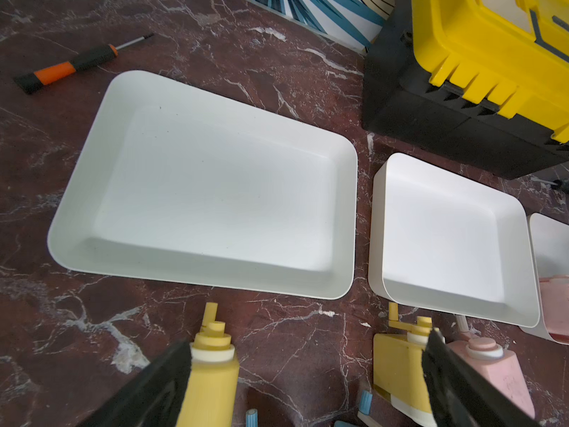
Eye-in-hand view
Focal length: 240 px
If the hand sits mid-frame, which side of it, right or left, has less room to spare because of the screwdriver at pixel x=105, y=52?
left
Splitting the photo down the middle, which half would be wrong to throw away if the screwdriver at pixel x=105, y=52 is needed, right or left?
left
